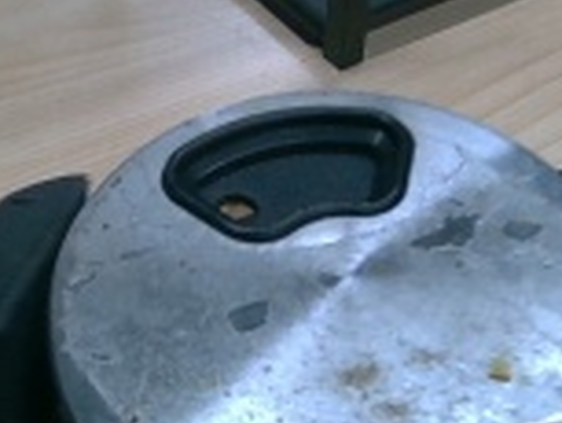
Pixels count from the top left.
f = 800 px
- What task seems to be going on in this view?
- No clear task can be made out, as the view just shows a close-up of a worn object with nothing being handled.
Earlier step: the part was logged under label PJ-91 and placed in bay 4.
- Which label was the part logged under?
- PJ-91
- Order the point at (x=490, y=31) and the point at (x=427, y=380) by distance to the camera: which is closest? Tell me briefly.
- The point at (x=427, y=380) is closer to the camera.
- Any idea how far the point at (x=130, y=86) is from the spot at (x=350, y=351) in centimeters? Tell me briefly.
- My estimate is 25.3 centimetres.
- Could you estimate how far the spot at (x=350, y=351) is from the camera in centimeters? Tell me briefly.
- It's about 7.3 centimetres away.
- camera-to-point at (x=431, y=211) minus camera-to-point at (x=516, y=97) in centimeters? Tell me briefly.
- I'd say -21.7 centimetres.
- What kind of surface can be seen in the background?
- A light wood-look surface
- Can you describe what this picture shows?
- A close-up of a scuffed, round, silver metal top with a black-rimmed recess in it, with dark objects partly in view near the edges.
